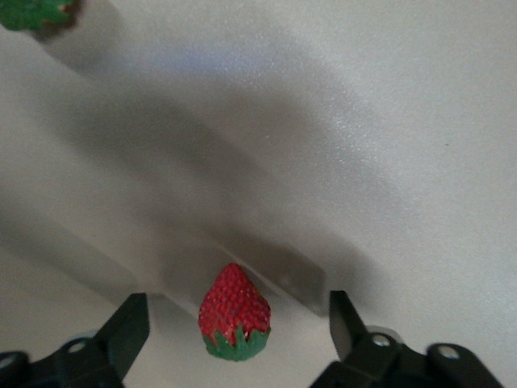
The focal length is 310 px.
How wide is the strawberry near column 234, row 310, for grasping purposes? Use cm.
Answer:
The strawberry near column 234, row 310: about 3.0 centimeters.
